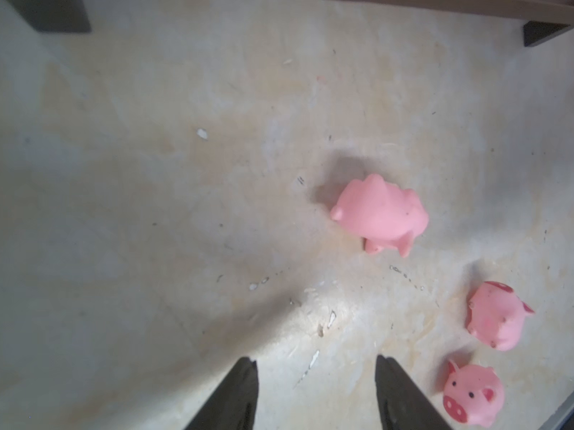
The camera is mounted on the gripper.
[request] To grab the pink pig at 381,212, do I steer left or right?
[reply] Right.
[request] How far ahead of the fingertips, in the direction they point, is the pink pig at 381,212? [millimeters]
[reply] 33 mm.
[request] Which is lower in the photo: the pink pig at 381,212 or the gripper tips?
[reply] The gripper tips.
